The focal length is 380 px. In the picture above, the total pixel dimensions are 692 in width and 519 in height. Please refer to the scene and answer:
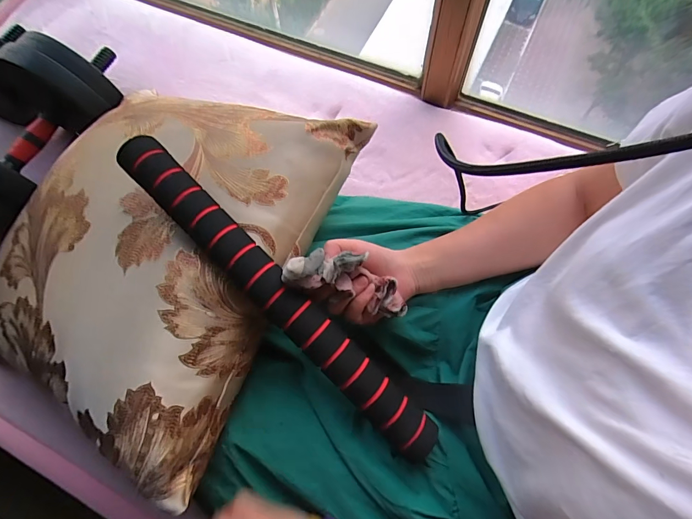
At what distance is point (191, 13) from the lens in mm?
792

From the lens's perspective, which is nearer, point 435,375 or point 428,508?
point 428,508

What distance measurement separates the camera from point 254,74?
26.89 inches

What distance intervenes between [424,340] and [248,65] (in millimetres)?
584

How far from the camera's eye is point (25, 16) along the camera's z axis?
31.75 inches

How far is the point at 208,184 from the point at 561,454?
0.372m

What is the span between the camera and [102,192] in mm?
422

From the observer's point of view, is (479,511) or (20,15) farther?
(20,15)

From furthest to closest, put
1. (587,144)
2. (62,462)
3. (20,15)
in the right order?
(20,15) > (587,144) > (62,462)

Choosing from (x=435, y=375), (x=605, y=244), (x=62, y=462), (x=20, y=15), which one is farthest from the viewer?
(x=20, y=15)

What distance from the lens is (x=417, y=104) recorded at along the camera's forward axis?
66.7cm

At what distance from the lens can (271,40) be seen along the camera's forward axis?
30.09 inches

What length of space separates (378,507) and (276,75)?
0.666m

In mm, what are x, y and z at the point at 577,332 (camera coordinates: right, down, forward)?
(148, 47, 243)

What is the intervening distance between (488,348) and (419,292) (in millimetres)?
94

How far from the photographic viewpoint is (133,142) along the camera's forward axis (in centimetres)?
35.9

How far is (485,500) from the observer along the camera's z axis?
339mm

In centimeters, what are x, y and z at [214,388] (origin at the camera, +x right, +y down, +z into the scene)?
(-12.6, 12.4, 36.4)

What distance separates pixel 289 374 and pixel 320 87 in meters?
0.503

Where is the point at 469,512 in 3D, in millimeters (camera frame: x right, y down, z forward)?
(111, 227, 340)

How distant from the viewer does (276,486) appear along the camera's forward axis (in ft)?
1.249

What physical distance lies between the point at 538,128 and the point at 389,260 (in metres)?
0.433

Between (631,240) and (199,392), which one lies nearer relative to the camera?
(631,240)
